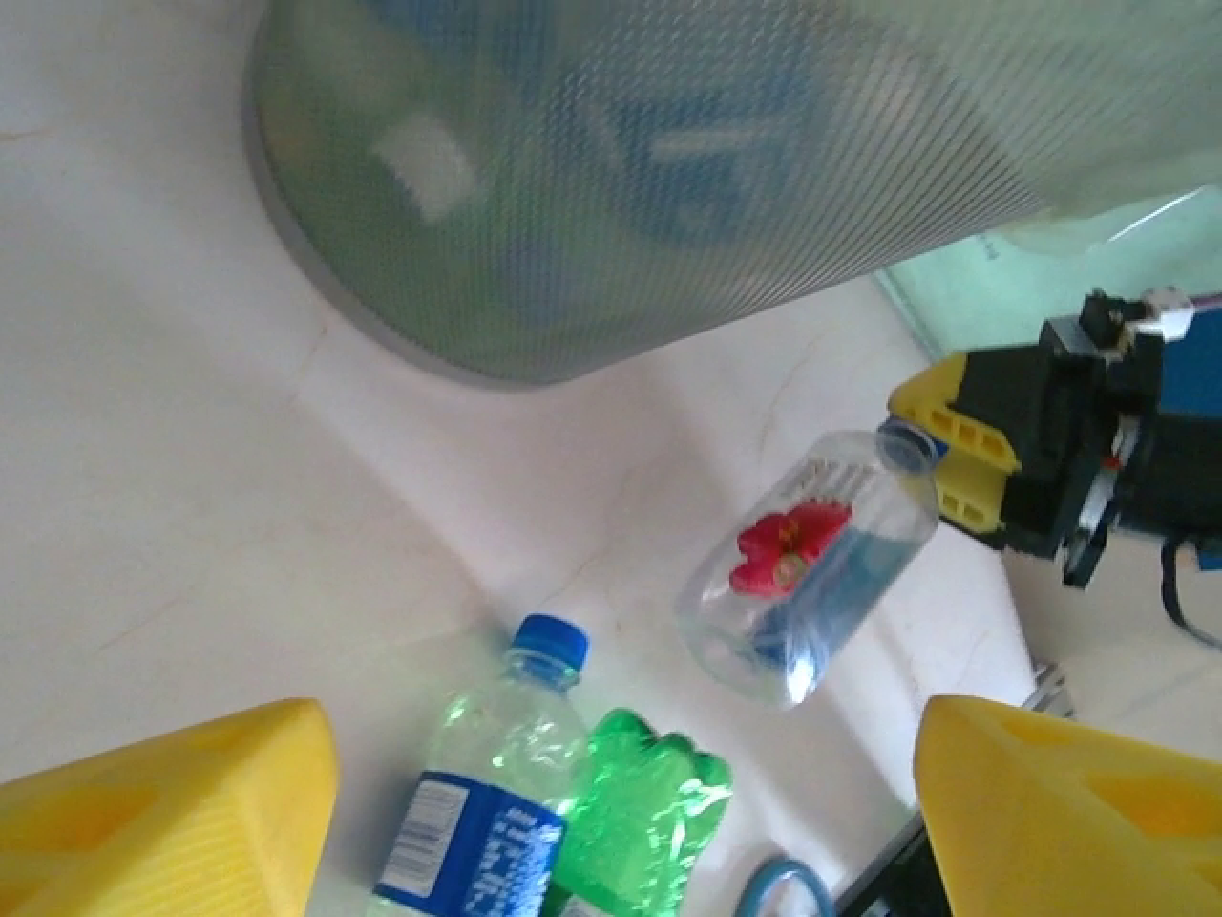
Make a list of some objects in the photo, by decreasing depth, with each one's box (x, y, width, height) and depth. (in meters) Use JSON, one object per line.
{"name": "green plastic bottle", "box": [542, 709, 189, 208], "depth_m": 0.275}
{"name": "bottle with blue cap", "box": [369, 615, 219, 302], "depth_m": 0.244}
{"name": "mesh trash bin", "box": [248, 0, 974, 384], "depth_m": 0.216}

